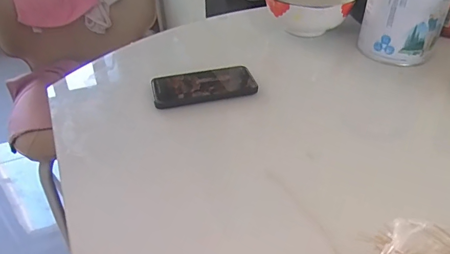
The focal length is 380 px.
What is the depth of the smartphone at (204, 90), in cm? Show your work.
Edge pixels: (153, 94), (254, 78)
True size across the line of sight ~ 15.7 cm
Size in pixels = sqrt((254 - 153)**2 + (94 - 78)**2) = 102 px
Distance from the camera = focal length * true size / size in pixels = 380 * 15.7 / 102 = 58.5 cm
